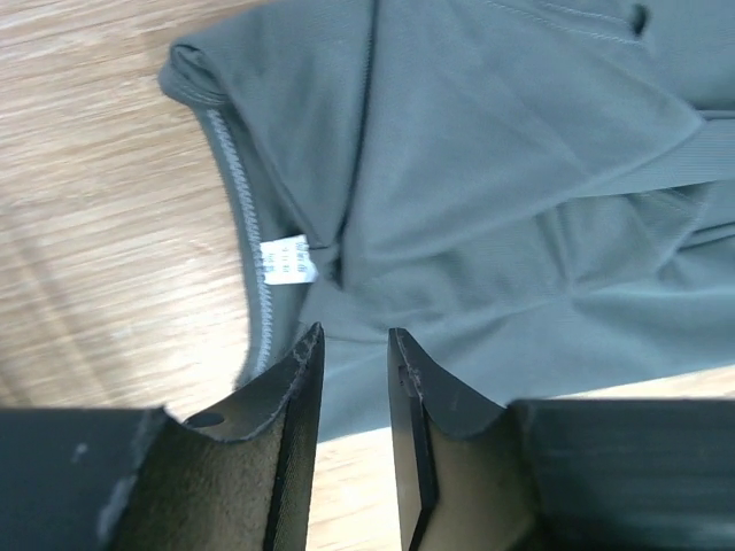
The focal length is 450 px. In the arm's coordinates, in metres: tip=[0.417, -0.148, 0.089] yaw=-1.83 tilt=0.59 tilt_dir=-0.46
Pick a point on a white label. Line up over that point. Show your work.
White label: at (287, 263)
Going straight down, the gripper lands at: (343, 285)
Gap right in the image ≈ -0.024 m
Gap up in the image ≈ 0.005 m
Image right, in the arm's axes = (cos(yaw), sin(yaw)) = (cos(-1.83), sin(-1.83)) = (-0.256, -0.967)
Image up, in the arm's axes = (-sin(yaw), cos(yaw)) = (0.967, -0.256)
Move = gap right × image right + gap up × image up = -0.024 × (-0.256, -0.967) + 0.005 × (0.967, -0.256) = (0.011, 0.022) m
Goal = tip + move = (0.417, -0.148) + (0.011, 0.022) = (0.428, -0.126) m
Length of the move = √(0.011² + 0.022²) = 0.025 m
Lined up before moving (within 0.02 m)? 0.025 ≥ 0.02, so no
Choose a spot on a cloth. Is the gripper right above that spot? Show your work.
Cloth: at (503, 175)
Going straight down, the gripper lands at: (343, 285)
Gap right in the image ≈ 0.069 m
Gap up in the image ≈ 0.047 m
Image right, in the arm's axes = (cos(yaw), sin(yaw)) = (cos(-1.83), sin(-1.83)) = (-0.256, -0.967)
Image up, in the arm's axes = (-sin(yaw), cos(yaw)) = (0.967, -0.256)
Move = gap right × image right + gap up × image up = 0.069 × (-0.256, -0.967) + 0.047 × (0.967, -0.256) = (0.028, -0.079) m
Goal = tip + move = (0.417, -0.148) + (0.028, -0.079) = (0.445, -0.227) m
Length of the move = √(0.028² + (-0.079)²) = 0.084 m
Lined up (within 0.02 m)? 0.084 ≥ 0.02, so no
